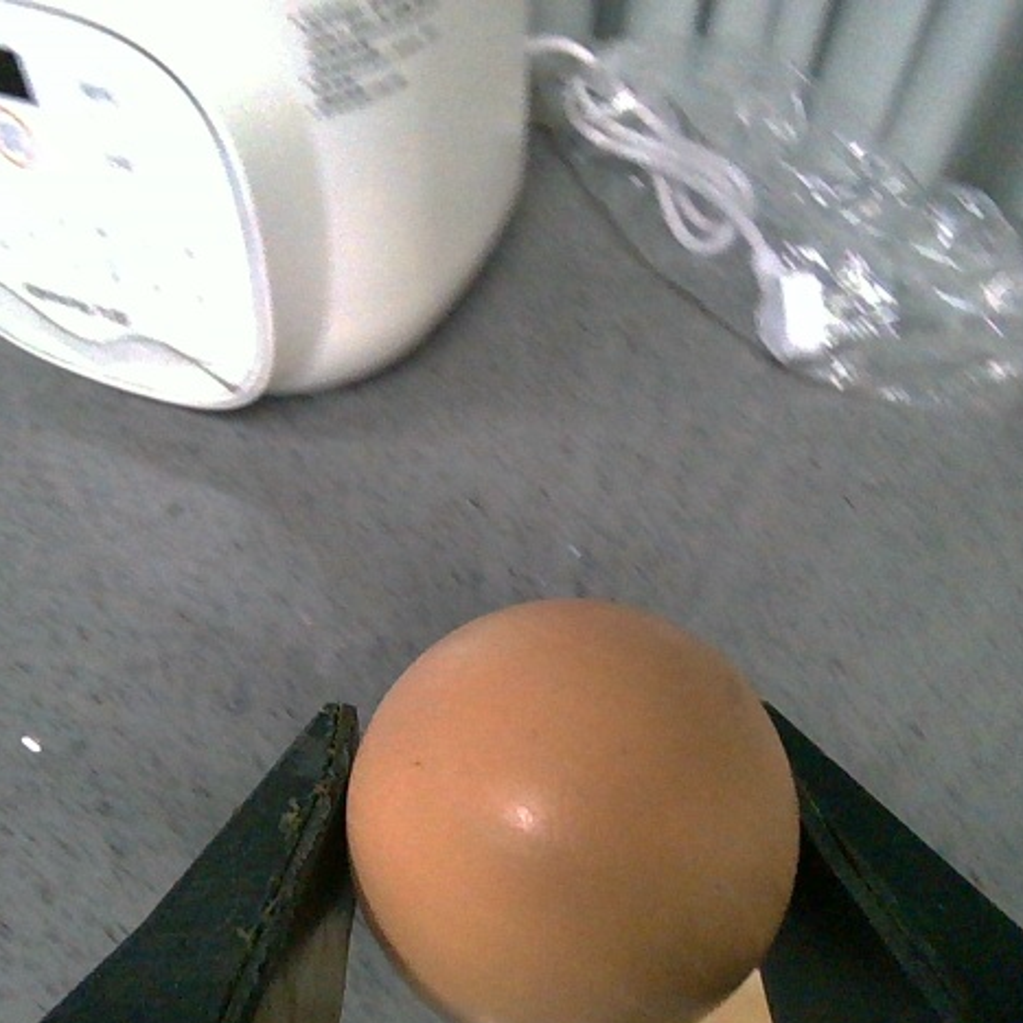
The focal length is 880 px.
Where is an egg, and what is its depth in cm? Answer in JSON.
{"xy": [572, 805], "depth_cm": 6.9}
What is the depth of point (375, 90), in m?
0.244
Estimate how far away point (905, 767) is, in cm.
25.6
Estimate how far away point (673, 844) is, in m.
0.068
